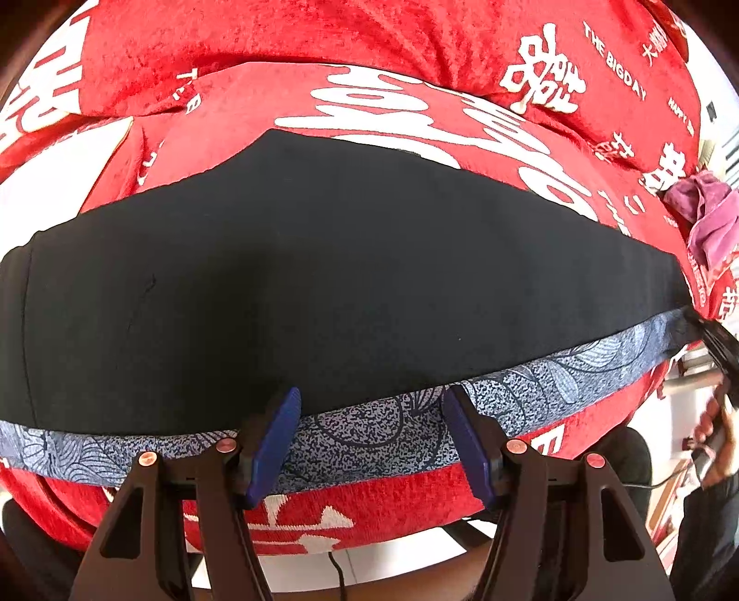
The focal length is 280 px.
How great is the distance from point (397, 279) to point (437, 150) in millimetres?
161

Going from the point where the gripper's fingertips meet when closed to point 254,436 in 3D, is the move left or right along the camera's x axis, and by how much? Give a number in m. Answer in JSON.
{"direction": "left", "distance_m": 0.036}

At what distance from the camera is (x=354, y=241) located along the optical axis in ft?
0.498

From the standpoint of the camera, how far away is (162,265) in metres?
0.125

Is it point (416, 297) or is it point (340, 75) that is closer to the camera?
point (416, 297)

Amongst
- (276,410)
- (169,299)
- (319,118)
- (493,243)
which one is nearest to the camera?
(276,410)

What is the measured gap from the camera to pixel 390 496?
14.1cm

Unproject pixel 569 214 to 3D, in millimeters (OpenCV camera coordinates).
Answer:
(185, -95, 208)

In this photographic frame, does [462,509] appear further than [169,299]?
Yes

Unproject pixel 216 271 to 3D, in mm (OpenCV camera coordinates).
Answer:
(-80, -23, 130)

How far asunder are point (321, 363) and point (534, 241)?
0.564ft

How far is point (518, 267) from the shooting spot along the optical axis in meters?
0.171

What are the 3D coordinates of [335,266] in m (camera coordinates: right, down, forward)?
(-0.019, -0.026, 0.145)

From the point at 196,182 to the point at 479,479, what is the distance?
0.693 feet

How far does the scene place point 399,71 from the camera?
0.983 ft

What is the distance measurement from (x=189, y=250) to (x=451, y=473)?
0.650 ft

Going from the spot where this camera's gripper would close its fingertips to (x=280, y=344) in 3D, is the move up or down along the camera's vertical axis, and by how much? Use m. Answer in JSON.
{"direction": "up", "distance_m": 0.021}

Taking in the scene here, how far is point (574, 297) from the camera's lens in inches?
7.02

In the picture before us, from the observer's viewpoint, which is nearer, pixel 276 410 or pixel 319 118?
pixel 276 410

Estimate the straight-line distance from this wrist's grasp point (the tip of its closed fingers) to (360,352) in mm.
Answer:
18

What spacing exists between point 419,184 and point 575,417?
0.217 metres

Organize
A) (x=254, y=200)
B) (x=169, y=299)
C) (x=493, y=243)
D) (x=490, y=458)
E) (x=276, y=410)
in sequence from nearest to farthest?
(x=490, y=458), (x=276, y=410), (x=169, y=299), (x=254, y=200), (x=493, y=243)

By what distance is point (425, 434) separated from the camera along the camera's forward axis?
0.391 ft

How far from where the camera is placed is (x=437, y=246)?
163 mm

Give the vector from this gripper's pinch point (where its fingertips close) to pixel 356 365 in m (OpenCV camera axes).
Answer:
(-0.007, -0.012, 0.001)

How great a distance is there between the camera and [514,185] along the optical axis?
0.230m

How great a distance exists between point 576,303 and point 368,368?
6.61 inches
